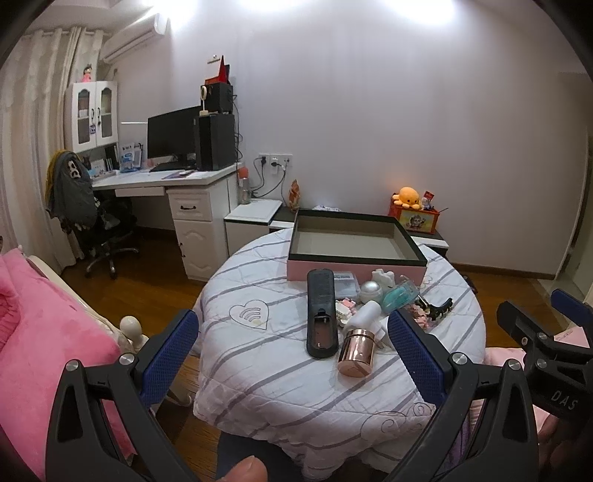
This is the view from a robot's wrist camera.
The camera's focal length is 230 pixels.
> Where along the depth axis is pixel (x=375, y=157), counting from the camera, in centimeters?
144.1
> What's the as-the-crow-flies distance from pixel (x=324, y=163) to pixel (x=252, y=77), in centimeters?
83.9
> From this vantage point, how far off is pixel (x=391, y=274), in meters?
0.377
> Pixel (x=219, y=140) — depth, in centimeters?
131.3
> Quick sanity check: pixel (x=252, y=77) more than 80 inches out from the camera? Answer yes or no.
No
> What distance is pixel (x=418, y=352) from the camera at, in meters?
0.075
